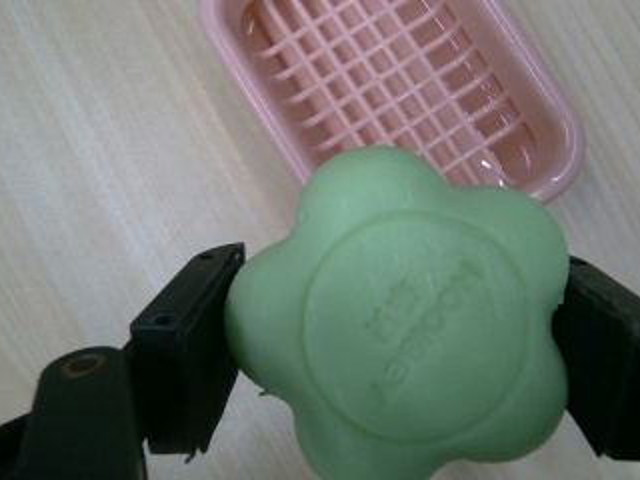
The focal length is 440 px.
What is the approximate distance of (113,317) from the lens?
173 millimetres

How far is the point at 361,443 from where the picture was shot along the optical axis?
7.0 centimetres

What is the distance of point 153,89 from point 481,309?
0.521 feet

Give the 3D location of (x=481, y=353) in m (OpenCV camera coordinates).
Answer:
(0.026, 0.018, 0.068)

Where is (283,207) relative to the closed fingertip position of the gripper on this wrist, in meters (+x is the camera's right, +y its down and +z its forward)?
(-0.028, -0.021, 0.057)

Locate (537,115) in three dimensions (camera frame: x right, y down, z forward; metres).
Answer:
(0.069, -0.040, 0.134)

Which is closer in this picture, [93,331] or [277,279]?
[277,279]

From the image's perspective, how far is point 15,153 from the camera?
180mm

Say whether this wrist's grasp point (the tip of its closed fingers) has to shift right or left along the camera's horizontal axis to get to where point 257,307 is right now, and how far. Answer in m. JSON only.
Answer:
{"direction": "left", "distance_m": 0.025}

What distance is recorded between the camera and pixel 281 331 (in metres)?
0.073

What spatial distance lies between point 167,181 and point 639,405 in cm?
16.2

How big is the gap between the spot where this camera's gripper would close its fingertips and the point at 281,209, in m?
0.067

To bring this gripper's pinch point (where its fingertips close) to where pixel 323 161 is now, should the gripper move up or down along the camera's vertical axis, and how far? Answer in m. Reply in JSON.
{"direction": "up", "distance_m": 0.034}

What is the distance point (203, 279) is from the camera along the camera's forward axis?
81 mm

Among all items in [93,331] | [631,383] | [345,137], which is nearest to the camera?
[631,383]

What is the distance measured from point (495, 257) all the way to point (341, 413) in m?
0.035

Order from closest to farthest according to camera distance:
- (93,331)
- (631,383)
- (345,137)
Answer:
(631,383) → (345,137) → (93,331)

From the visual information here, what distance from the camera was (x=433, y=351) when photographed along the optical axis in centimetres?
6.8

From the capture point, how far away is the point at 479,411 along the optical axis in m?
0.068

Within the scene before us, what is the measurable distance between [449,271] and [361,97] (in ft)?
0.335

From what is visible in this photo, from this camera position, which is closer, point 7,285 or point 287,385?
point 287,385

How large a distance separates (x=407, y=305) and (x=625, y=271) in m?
0.133

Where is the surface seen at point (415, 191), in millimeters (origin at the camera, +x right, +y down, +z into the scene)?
(16, -8, 70)

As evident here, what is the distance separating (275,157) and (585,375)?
128mm

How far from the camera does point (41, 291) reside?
0.576 feet

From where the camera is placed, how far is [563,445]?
0.155 meters

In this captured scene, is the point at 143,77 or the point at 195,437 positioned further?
the point at 143,77
